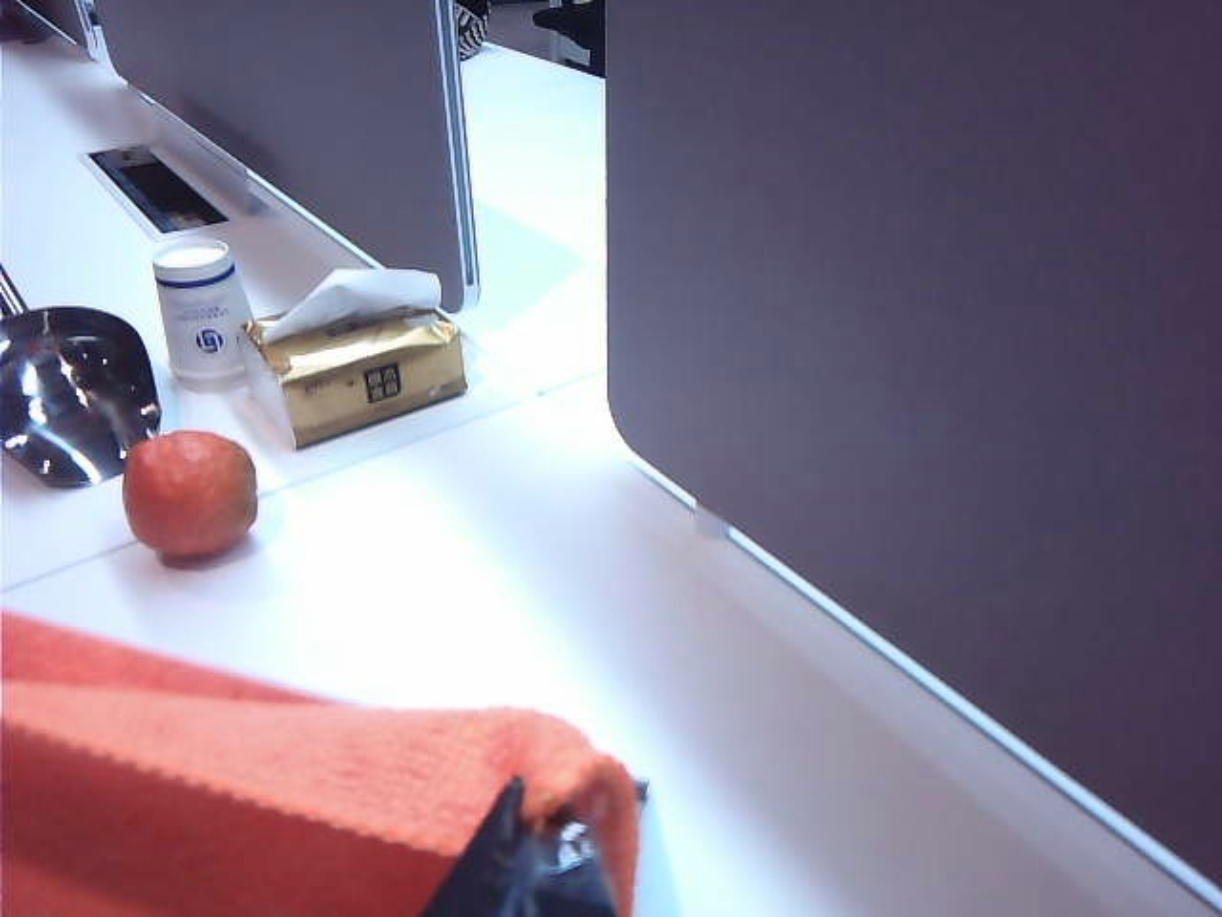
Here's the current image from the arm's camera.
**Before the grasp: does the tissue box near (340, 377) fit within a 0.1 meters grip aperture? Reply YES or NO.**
YES.

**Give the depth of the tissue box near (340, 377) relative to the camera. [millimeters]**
Roughly 603 millimeters from the viewpoint.

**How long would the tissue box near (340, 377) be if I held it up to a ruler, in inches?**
It comes to about 6.2 inches.

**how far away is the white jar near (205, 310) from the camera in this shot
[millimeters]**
Approximately 647 millimeters.

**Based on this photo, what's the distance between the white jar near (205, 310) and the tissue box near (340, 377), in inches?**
Just about 5.3 inches.

